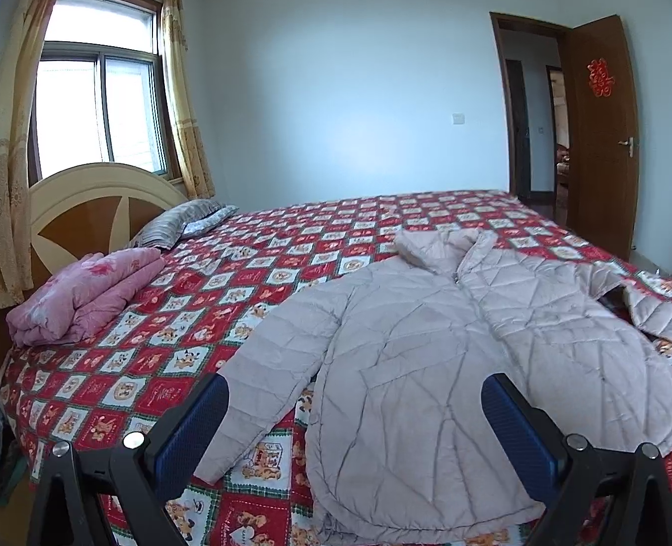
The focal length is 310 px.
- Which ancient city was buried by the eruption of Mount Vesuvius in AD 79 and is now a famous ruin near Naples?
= Pompeii
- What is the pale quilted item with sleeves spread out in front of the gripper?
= It is a jacket.
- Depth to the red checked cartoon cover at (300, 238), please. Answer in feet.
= 3.4
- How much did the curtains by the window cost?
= I can't tell what the curtains cost from the photo.
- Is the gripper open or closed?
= The gripper is open.
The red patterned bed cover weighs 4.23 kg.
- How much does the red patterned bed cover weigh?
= The red patterned bed cover weighs 4.23 kg.
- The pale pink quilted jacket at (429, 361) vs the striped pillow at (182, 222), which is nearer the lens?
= pale pink quilted jacket
